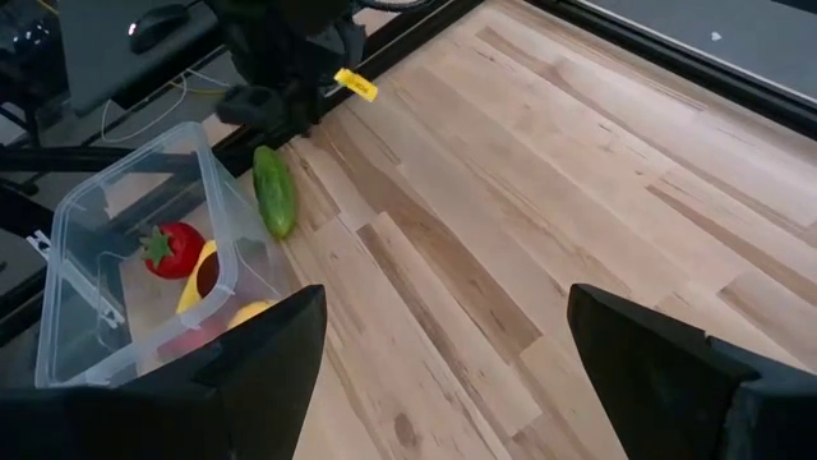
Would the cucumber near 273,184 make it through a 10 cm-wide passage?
yep

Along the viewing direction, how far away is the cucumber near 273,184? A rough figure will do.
It's about 53 cm away.

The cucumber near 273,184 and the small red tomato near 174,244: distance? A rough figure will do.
That's roughly 14 cm.

